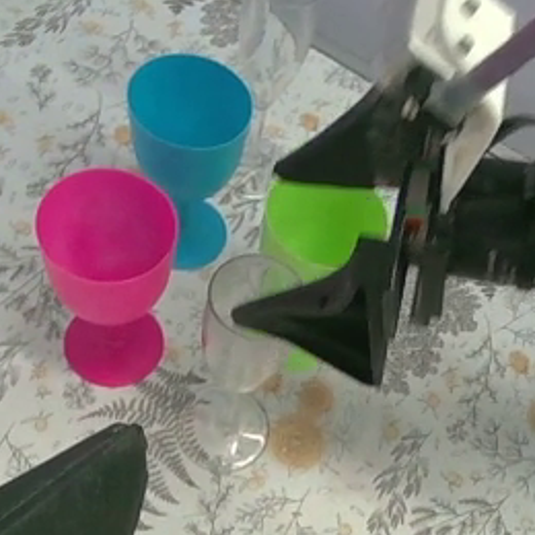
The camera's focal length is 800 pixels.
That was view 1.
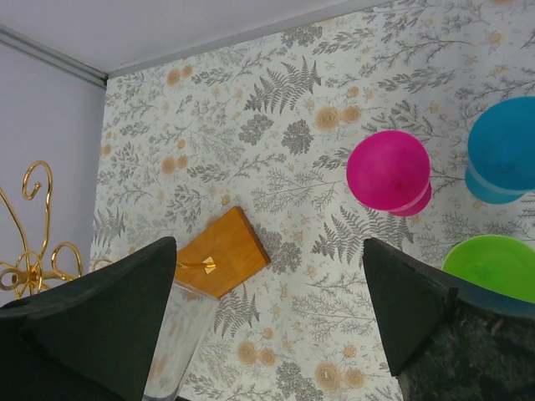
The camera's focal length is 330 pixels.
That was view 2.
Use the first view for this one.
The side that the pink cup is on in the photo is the left.
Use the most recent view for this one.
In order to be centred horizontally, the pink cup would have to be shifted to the left.
